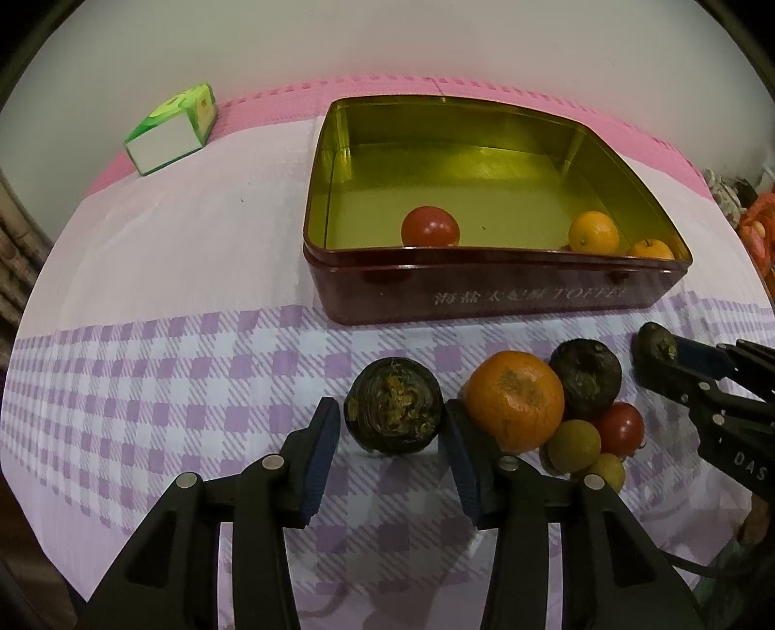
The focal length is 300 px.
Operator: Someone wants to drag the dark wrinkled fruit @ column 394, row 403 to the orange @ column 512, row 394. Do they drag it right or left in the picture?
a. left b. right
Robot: b
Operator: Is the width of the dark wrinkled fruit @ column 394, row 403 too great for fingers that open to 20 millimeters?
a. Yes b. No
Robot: a
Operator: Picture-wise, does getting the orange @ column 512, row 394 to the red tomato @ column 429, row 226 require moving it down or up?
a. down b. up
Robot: b
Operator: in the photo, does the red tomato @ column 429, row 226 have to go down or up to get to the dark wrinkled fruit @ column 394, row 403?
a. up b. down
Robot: b
